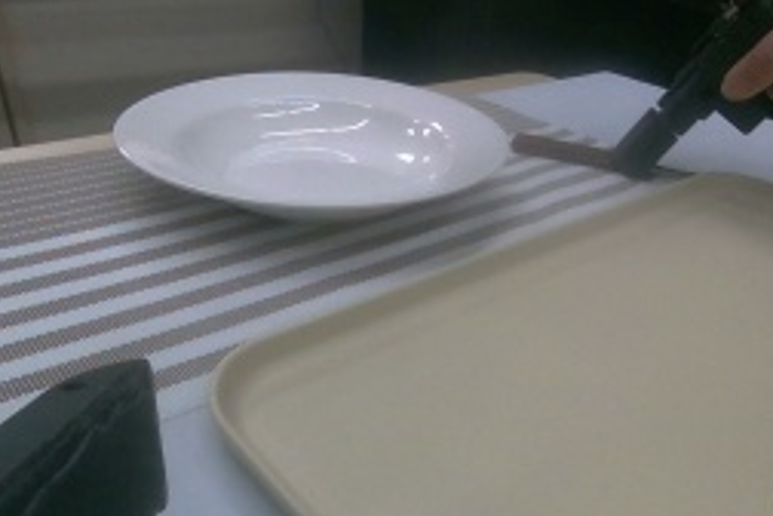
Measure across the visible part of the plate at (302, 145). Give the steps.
Actual size ≈ 20.3 cm
Edge pixels: (118, 147), (507, 147)
Apparent size = 507 - 118 = 389 px
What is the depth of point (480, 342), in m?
0.27
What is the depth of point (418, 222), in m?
0.36
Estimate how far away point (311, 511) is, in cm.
19.2
